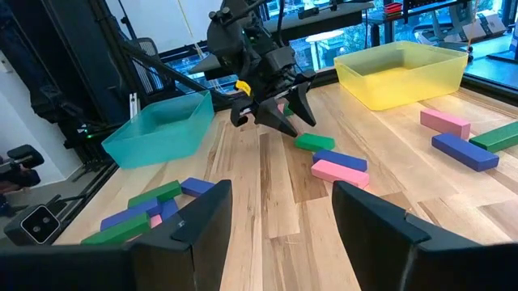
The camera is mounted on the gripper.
**From the camera's angle, does the purple-blue block seen at (150,207) head right if it's pushed at the pink block seen at (443,122)?**
yes

**In the camera image, the blue block seen at (481,160) is present on which side of the purple-blue block seen at (150,207): right or left?**
right

**Seen from the wrist camera, if the arm fetches the pink block seen at (443,122) and brings it back to the gripper's starting point, is the trip back a move to the left?**
yes

**Which side of the frame, right or left, holds the blue block seen at (481,160)?**
right

